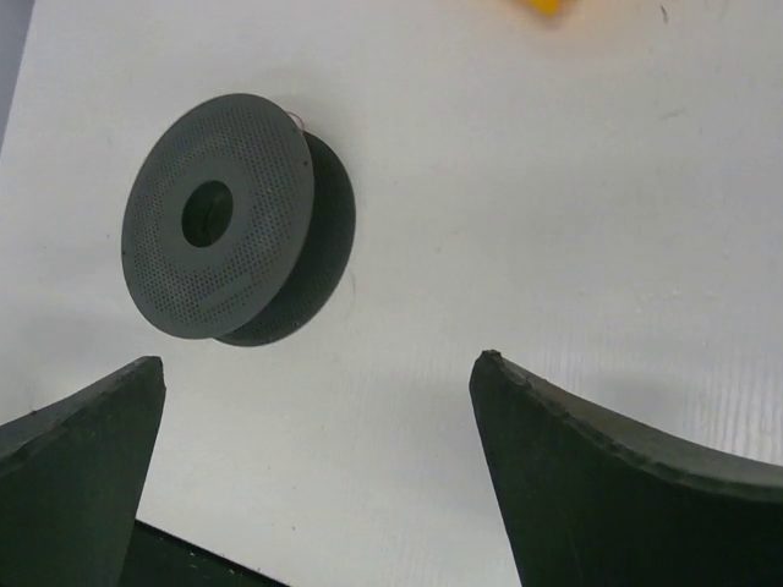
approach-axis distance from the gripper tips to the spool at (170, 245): 22 cm
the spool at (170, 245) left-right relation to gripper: left
